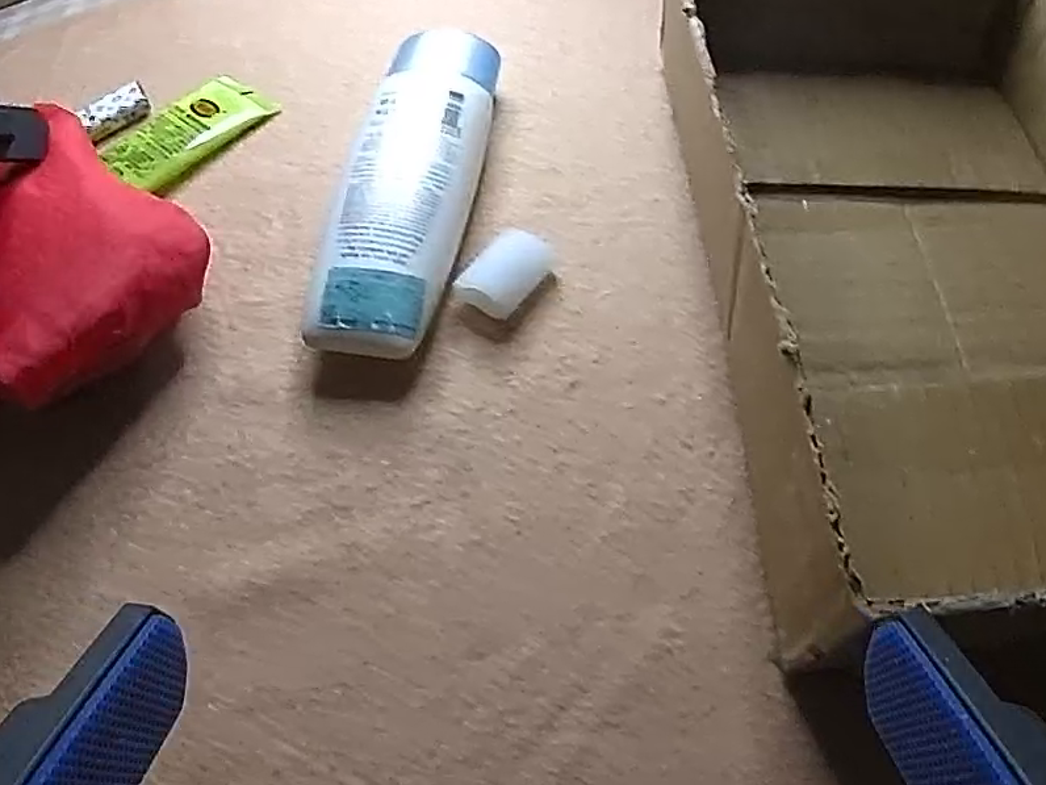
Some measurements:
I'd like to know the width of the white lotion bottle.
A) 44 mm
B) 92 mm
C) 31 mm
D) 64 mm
A
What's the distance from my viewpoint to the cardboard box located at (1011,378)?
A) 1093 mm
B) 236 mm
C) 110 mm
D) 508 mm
B
